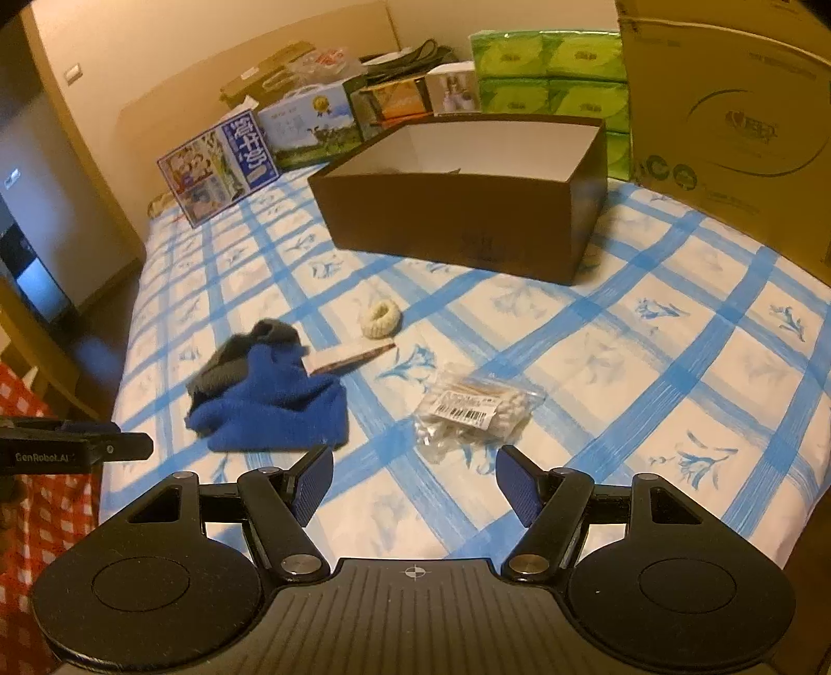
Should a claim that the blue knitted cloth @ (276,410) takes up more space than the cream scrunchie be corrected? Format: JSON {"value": "no"}
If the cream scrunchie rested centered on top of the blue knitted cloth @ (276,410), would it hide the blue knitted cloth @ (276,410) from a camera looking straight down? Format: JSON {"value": "no"}
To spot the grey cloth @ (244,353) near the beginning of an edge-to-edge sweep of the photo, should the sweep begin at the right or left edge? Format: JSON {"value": "left"}
